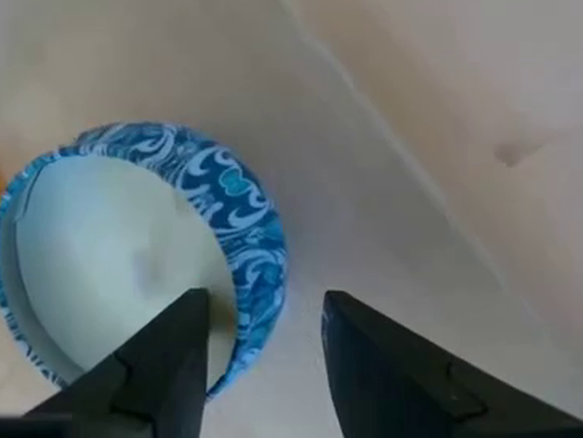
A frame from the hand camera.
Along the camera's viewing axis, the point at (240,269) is 4 inches out.
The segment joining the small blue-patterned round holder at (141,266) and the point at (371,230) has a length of 2 inches.
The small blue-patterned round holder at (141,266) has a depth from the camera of 5 inches.
